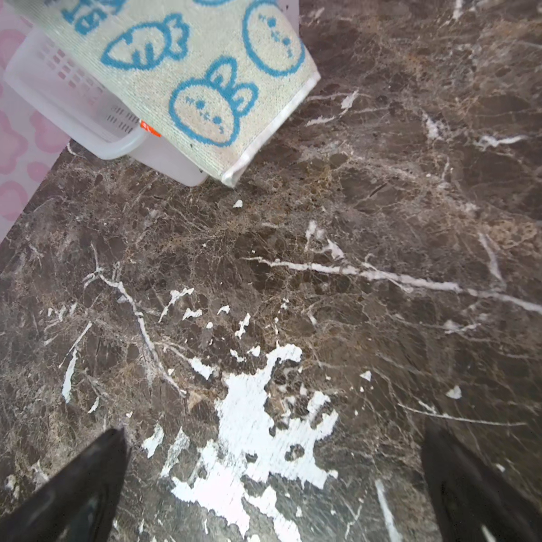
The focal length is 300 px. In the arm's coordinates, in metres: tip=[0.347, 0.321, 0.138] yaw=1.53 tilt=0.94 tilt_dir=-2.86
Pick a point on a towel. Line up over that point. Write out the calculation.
Towel: pixel (209, 66)
Going straight down, the gripper lands at: (345, 426)
Error right in the picture ≈ -0.064 m
Error up in the picture ≈ 0.242 m
Picture right, in the arm's axes = (cos(yaw), sin(yaw)) = (cos(1.53), sin(1.53)) = (0.041, 0.999)
Picture up, in the arm's axes = (-sin(yaw), cos(yaw)) = (-0.999, 0.041)
Move = error right × picture right + error up × picture up = -0.064 × (0.041, 0.999) + 0.242 × (-0.999, 0.041) = (-0.244, -0.054) m
New position = tip + move = (0.347, 0.321) + (-0.244, -0.054) = (0.103, 0.267) m
Length of the move = √((-0.244)² + (-0.054)²) = 0.250 m
Lined up before the move (within 0.02 m)? 0.250 ≥ 0.02, so no
